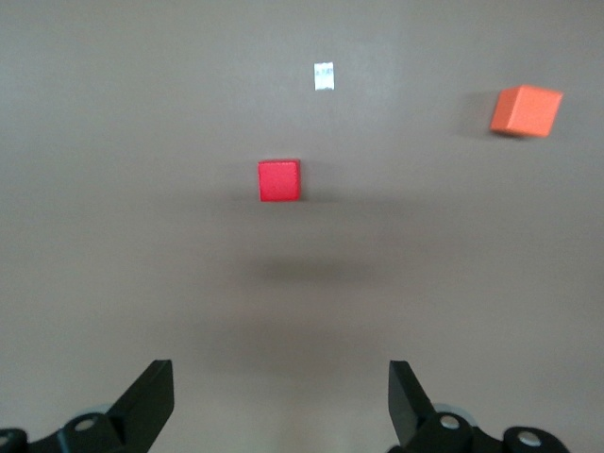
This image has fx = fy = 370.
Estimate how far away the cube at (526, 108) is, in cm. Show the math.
Physical size ~ 5.4 cm
Edge pixels: (521, 135), (531, 86)
Apparent size = sqrt((531 - 521)**2 + (135 - 86)**2) = 50 px
Depth = focal length * physical size / apparent size = 370 * 5.4 / 50 = 40.0 cm
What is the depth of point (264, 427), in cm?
60.3
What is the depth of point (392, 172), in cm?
49.0
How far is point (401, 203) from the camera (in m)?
0.500
